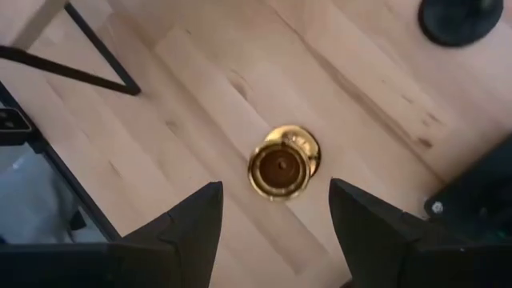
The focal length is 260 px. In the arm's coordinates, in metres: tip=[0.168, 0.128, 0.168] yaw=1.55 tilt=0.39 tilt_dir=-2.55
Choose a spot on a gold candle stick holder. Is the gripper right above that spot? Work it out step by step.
Gold candle stick holder: at (282, 162)
Going straight down, the gripper lands at: (302, 156)
Gap right in the image ≈ -0.022 m
Gap up in the image ≈ -0.007 m
Image right, in the arm's axes = (cos(yaw), sin(yaw)) = (cos(1.55), sin(1.55)) = (0.021, 1.000)
Image up, in the arm's axes = (-sin(yaw), cos(yaw)) = (-1.000, 0.021)
Move = gap right × image right + gap up × image up = -0.022 × (0.021, 1.000) + (-0.007) × (-1.000, 0.021) = (0.007, -0.022) m
New position = tip + move = (0.168, 0.128) + (0.007, -0.022) = (0.175, 0.106) m
Length of the move = √(0.007² + (-0.022)²) = 0.023 m
Lined up (within 0.02 m)? 0.023 ≥ 0.02, so no
